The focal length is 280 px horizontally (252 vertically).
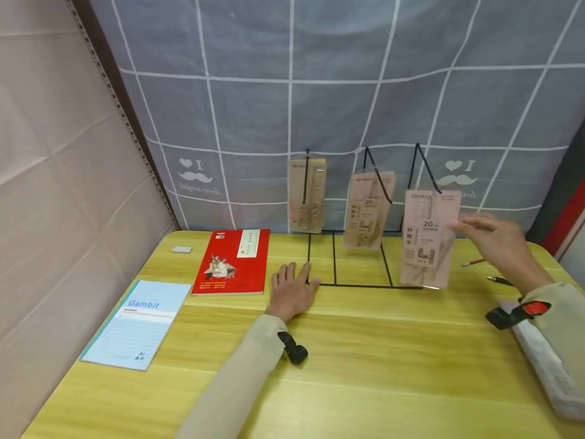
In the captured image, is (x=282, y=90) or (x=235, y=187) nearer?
(x=282, y=90)

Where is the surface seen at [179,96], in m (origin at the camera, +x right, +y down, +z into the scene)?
(-0.228, -0.277, 0.566)

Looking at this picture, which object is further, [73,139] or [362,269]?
[362,269]

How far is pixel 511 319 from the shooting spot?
39.0 cm

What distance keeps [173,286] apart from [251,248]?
0.214 m

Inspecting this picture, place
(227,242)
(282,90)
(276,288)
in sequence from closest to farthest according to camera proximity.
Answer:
(282,90)
(276,288)
(227,242)

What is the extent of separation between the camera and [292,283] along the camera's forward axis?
2.040 feet

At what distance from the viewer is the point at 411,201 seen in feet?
1.657

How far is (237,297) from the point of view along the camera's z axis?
0.635 metres

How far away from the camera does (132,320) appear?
596mm

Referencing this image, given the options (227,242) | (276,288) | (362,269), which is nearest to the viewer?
(276,288)

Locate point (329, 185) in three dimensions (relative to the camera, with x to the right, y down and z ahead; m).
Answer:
(0.097, -0.101, 0.756)

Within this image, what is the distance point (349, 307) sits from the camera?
590mm

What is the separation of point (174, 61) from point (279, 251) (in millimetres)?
508

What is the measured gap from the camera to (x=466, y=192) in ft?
2.269

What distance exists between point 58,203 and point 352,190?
1.792ft

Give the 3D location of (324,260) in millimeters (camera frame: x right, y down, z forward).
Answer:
(80, 114, 709)

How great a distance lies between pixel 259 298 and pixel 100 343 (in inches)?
12.88

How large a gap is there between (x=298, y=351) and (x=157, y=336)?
0.290 metres

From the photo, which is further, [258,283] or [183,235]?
[183,235]

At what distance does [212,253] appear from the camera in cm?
74.5

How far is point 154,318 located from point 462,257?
0.721 meters

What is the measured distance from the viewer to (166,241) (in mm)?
817
